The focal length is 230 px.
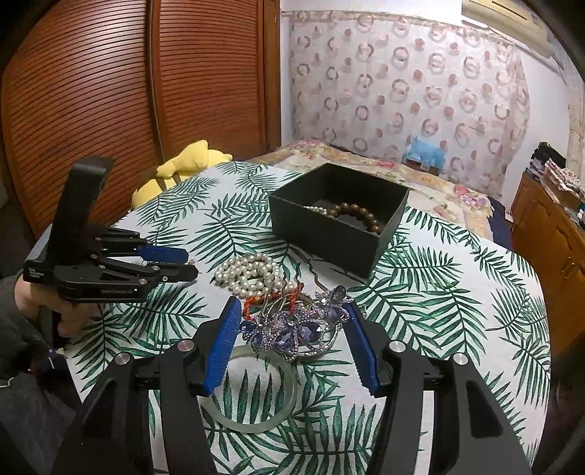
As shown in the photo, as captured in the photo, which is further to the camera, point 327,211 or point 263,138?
point 263,138

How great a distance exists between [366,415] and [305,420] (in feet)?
0.147

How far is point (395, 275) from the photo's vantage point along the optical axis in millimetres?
224

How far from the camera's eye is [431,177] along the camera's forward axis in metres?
1.129

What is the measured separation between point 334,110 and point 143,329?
2.255 m

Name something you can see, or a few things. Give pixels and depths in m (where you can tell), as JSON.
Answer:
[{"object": "brown bead bracelet", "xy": [357, 214]}, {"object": "purple jewelled butterfly hair comb", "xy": [293, 331], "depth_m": 0.105}]

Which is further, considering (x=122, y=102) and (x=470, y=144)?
(x=470, y=144)

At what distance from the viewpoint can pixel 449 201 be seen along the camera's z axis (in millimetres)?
952

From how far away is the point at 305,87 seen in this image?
1849mm

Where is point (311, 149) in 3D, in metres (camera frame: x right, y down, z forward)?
(0.132, -0.627, 1.369)

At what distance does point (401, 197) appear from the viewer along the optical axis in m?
0.264

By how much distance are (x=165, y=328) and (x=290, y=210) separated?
17.4 centimetres

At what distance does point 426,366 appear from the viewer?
6.5 cm

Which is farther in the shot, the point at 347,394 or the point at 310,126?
the point at 310,126

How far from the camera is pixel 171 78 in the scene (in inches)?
26.44

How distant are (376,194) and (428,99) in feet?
6.198

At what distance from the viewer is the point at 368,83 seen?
153.5cm

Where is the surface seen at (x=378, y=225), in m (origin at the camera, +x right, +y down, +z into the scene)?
(0.117, -0.028, 0.284)
